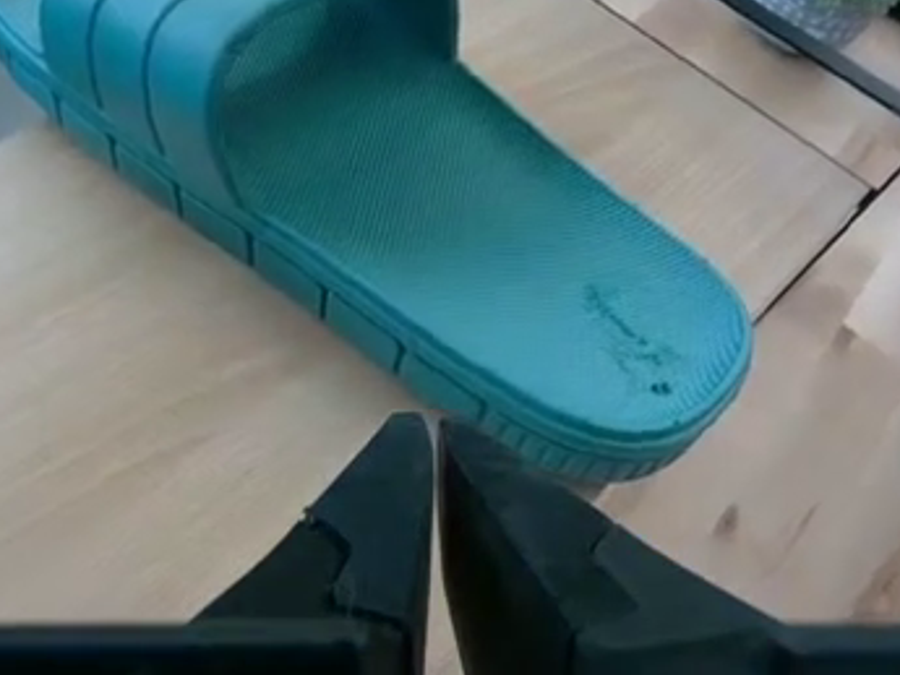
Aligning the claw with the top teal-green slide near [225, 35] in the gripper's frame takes 1.7 inches left and 1.8 inches up.
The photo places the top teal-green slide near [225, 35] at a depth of 8.0 inches.
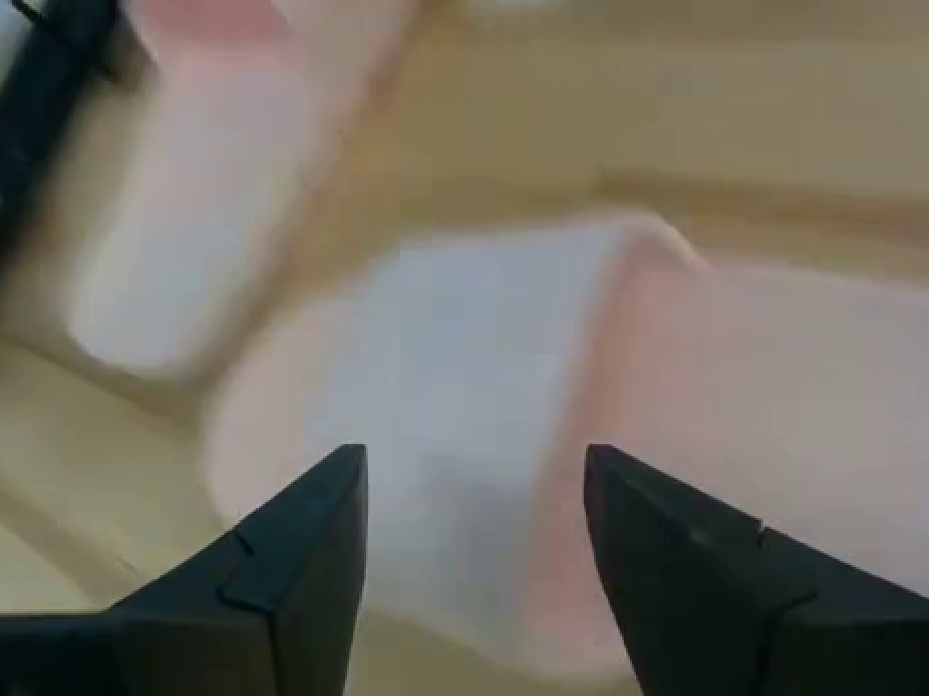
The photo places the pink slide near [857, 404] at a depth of 6.0 inches.
